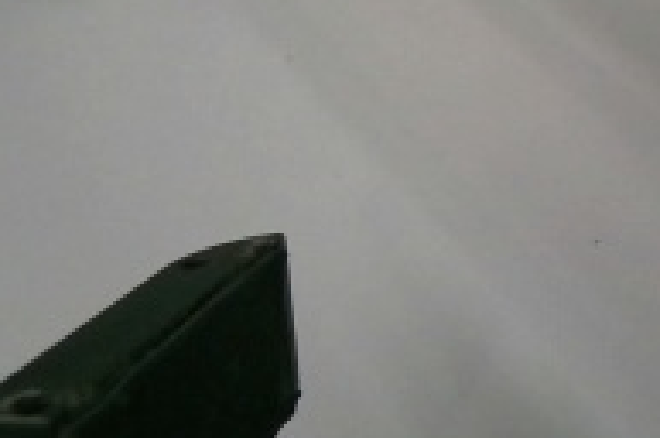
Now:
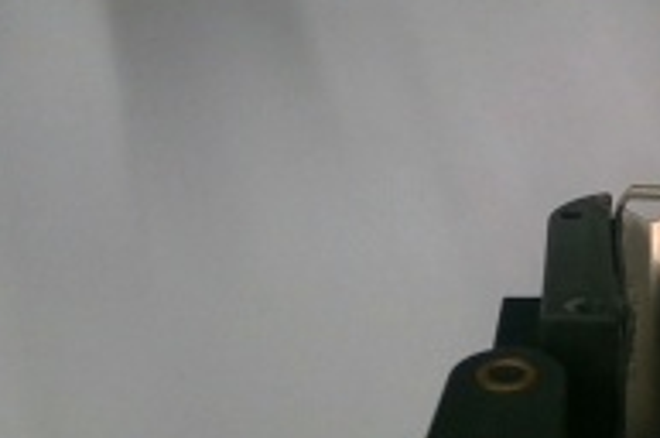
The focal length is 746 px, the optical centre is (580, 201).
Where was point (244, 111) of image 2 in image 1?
out of view
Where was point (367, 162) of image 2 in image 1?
out of view
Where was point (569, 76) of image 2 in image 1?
out of view
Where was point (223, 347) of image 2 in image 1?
[27, 23]
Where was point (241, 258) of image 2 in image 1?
out of view
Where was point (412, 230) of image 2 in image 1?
out of view
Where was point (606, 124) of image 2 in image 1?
out of view
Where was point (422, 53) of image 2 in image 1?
out of view
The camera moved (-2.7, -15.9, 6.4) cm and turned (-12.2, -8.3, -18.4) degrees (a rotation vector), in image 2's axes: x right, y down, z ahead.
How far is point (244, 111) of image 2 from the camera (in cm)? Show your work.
Same point in image 1: out of view, so can't triangulate
Estimated depth: about 15.4 cm
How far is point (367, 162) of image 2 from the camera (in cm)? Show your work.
Same point in image 1: out of view, so can't triangulate
Estimated depth: about 14.7 cm
